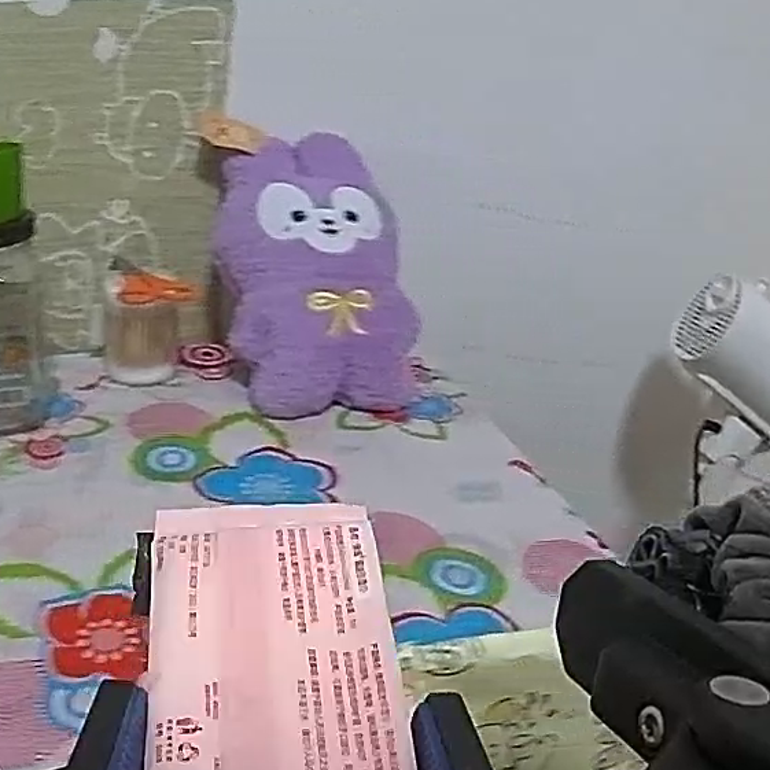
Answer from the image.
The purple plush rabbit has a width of 5 inches.
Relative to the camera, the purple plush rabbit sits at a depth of 22 inches.
